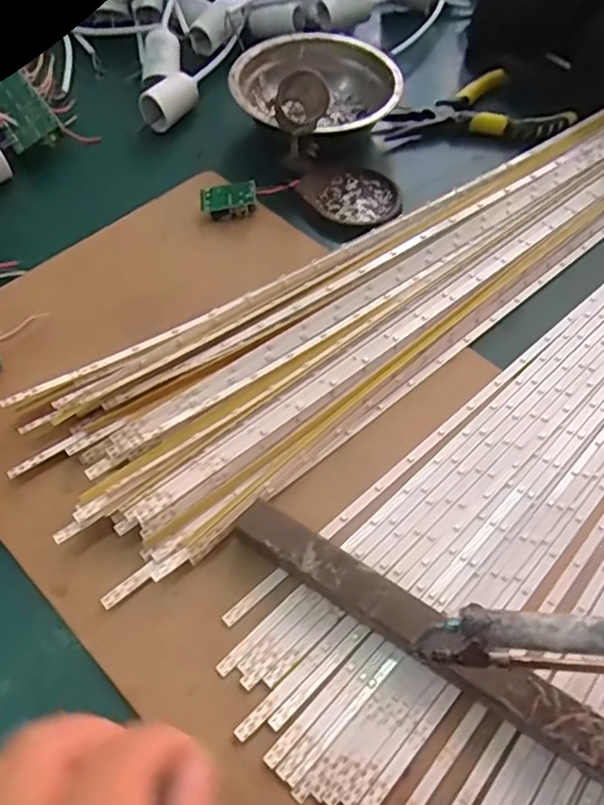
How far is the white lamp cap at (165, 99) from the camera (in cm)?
49.9
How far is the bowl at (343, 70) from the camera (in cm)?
48.6
